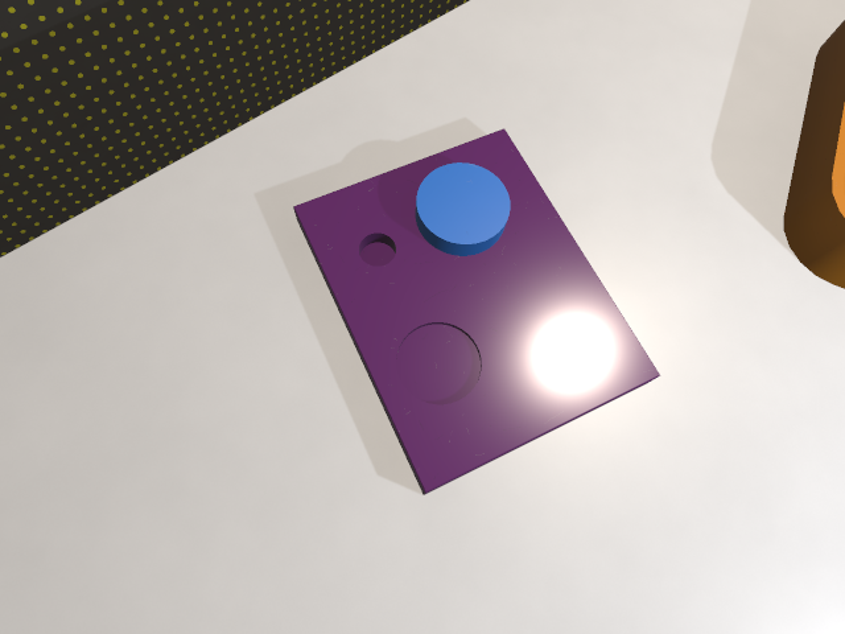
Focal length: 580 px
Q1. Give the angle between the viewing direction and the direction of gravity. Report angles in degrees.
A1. 21 degrees

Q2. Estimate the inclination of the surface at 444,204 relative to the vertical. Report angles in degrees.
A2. 90 degrees

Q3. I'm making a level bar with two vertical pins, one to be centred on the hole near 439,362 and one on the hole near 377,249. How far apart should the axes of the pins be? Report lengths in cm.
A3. 6.8 centimeters

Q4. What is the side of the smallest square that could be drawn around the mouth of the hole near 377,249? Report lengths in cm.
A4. 1.9 centimeters

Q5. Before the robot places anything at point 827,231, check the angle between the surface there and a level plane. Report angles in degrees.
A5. 90 degrees

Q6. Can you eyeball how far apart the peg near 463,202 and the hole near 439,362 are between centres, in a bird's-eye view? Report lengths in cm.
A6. 8.3 centimeters

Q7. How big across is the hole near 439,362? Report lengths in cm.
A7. 4.2 centimeters

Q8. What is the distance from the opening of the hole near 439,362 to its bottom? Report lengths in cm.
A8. 0.3 centimeters

